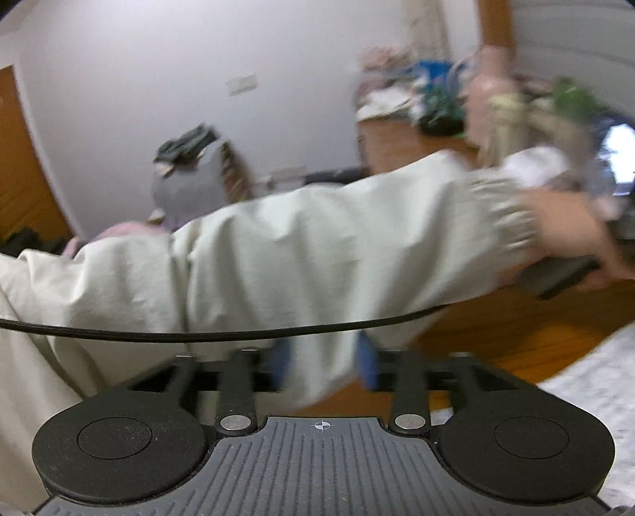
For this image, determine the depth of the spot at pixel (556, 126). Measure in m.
That's 0.322 m.

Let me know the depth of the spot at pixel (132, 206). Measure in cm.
Looks like 184.8 cm.

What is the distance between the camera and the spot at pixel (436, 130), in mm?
The camera is 679 mm from the spot at pixel (436, 130).

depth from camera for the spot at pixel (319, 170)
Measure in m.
It's about 1.712 m away.

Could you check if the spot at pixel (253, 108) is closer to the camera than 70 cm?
Nope

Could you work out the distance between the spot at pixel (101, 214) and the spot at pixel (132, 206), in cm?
About 37.2 cm apart.

